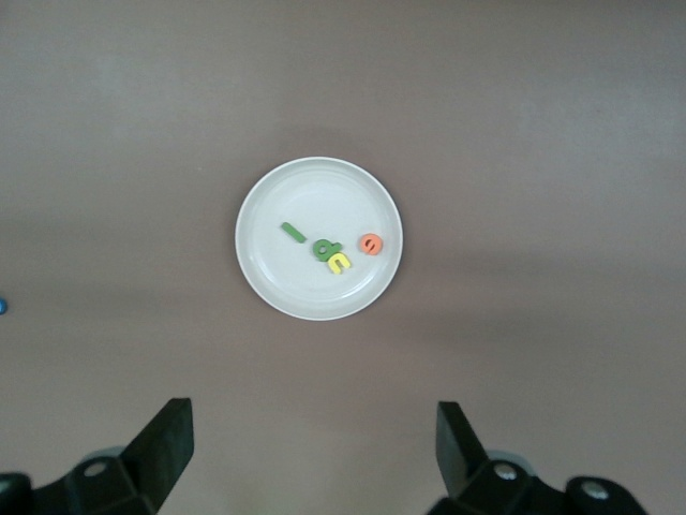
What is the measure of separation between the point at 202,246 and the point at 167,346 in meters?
0.147

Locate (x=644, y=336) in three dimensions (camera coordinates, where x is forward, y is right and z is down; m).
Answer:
(0.554, 0.404, 0.104)

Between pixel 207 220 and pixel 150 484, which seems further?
pixel 207 220

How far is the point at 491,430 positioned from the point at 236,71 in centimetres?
57.6

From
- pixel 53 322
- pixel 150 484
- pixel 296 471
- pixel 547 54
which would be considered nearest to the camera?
pixel 150 484

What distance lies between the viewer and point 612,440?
0.591 metres

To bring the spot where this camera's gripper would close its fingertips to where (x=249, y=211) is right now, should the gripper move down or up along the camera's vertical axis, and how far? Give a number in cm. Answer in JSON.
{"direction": "up", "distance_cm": 11.6}

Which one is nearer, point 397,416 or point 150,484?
point 150,484

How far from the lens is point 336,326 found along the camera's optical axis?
0.546m

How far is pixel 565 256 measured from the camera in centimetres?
52.8

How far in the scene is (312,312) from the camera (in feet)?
1.719

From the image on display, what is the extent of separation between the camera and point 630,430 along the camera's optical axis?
0.587 meters

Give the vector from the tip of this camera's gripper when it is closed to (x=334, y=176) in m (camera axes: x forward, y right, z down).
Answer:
(0.329, -0.002, -0.158)

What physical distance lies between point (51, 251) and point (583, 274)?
26.71 inches

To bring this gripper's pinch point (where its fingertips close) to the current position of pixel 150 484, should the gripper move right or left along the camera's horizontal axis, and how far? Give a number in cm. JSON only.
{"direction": "left", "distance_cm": 4.5}

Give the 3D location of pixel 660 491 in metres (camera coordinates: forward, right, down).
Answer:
(0.611, 0.467, 0.345)

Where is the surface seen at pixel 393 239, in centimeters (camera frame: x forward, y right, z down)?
(50.2, 5.8, -2.3)

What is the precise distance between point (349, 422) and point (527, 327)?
0.275 meters

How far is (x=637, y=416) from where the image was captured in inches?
22.92

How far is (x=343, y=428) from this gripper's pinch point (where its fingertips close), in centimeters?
45.5

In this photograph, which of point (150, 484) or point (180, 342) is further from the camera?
point (180, 342)

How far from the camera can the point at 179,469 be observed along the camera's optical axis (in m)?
0.139

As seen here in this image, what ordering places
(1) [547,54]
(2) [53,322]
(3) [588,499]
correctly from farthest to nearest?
(2) [53,322], (1) [547,54], (3) [588,499]

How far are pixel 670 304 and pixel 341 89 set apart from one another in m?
0.509

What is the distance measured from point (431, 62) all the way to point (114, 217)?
42.2cm

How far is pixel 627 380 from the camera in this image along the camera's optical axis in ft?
1.867

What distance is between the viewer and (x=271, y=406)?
57.3 centimetres
